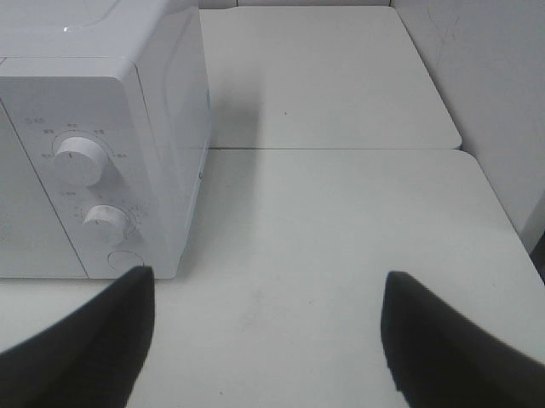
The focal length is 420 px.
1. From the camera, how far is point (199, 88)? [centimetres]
Roughly 56.5 cm.
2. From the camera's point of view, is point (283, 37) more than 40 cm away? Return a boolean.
true
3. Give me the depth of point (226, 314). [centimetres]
The camera is 43.7 cm from point (226, 314).
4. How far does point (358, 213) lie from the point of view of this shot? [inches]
It's roughly 21.2 in from the lens.
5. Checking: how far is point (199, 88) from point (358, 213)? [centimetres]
Roughly 26.5 cm.
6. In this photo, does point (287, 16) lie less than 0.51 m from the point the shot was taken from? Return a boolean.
false
